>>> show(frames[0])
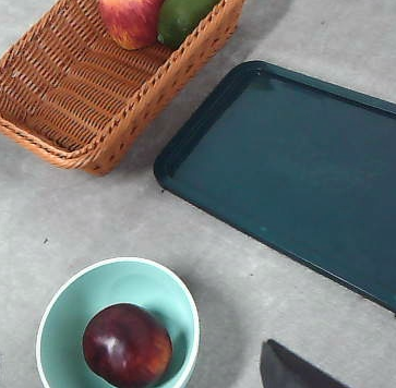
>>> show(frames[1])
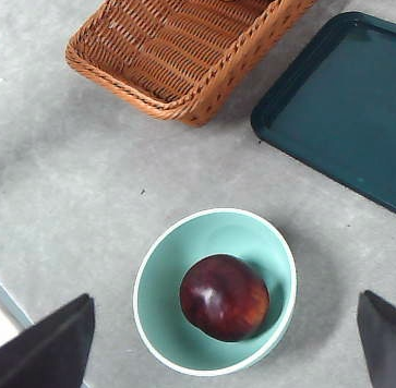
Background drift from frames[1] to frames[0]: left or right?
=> left
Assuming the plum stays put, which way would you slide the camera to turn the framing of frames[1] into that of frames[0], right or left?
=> right
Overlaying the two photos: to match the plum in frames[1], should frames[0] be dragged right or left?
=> right
